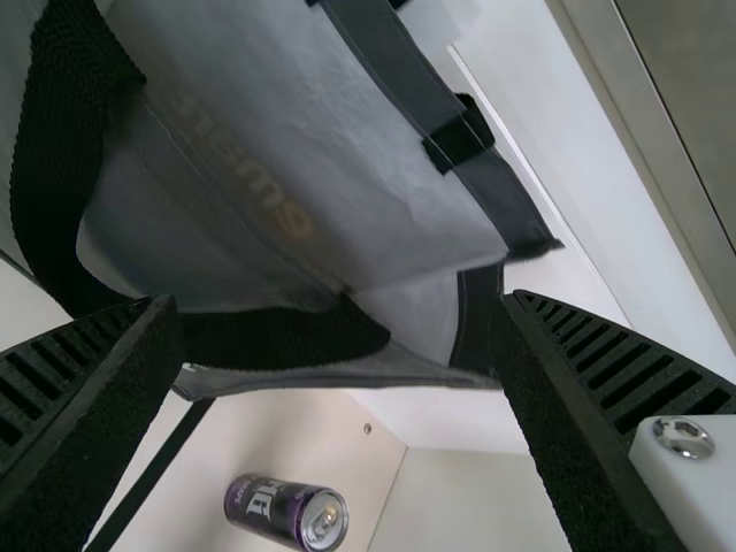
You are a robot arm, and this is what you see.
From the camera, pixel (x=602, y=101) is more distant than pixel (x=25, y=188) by 8.6 inches.
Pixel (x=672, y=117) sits 14.9 inches from the camera.
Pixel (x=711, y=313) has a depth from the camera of 19.4 inches.
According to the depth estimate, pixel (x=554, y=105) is 16.0 inches from the camera.
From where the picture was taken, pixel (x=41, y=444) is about 2.6 inches away.
